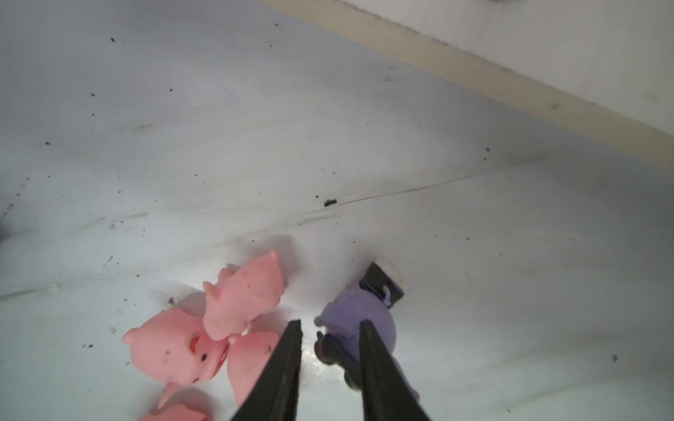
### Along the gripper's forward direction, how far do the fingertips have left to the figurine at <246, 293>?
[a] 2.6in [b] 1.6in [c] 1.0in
[c] 1.0in

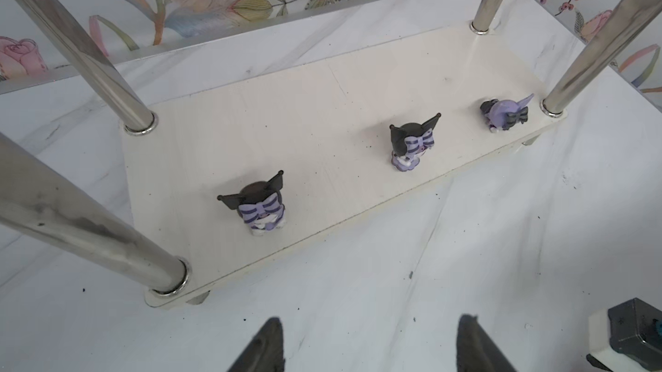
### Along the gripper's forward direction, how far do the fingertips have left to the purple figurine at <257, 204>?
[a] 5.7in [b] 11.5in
[a] 5.7in

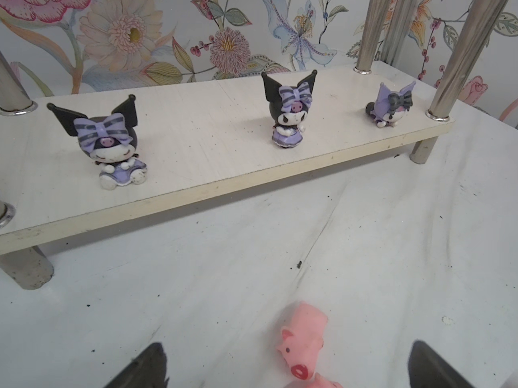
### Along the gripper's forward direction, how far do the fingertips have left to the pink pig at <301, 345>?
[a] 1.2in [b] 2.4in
[b] 2.4in

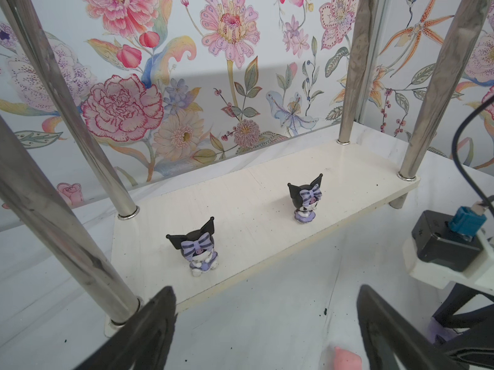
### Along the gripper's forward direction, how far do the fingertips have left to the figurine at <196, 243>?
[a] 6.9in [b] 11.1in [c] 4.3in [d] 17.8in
[c] 4.3in

